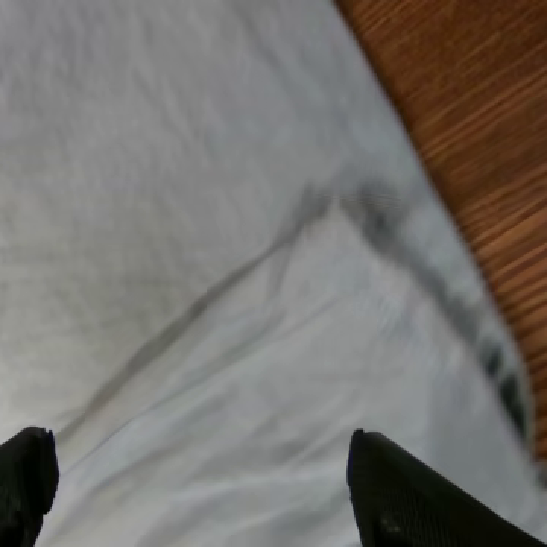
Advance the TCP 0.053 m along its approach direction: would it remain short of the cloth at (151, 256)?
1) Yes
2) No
1)
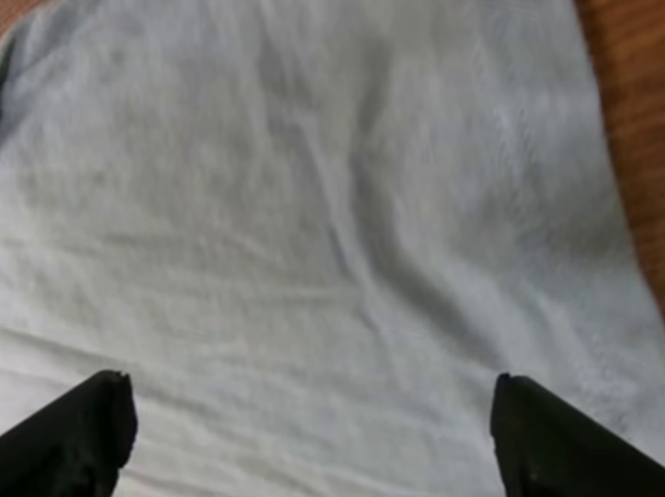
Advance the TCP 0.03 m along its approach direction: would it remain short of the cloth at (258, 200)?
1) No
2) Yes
2)
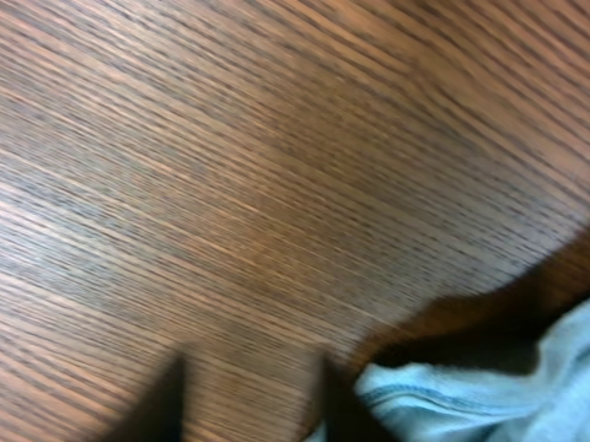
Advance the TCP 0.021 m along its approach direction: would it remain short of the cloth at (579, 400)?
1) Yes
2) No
2)
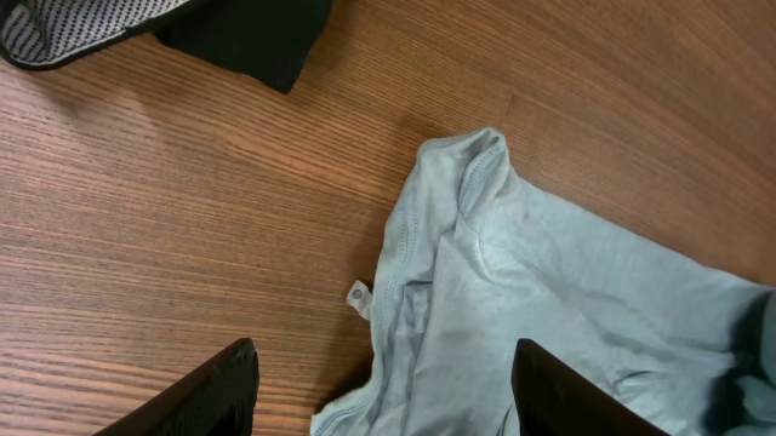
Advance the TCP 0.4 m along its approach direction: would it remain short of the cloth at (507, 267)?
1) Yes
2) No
2)
